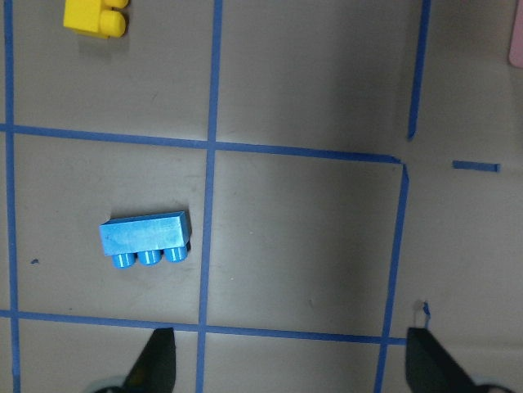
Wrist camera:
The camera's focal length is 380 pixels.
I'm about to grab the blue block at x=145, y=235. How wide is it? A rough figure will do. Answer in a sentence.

To grasp the blue block at x=145, y=235, the gripper must open about 2 inches.

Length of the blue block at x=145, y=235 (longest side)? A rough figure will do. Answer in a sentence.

Along its longest axis, the blue block at x=145, y=235 measures 4 inches.

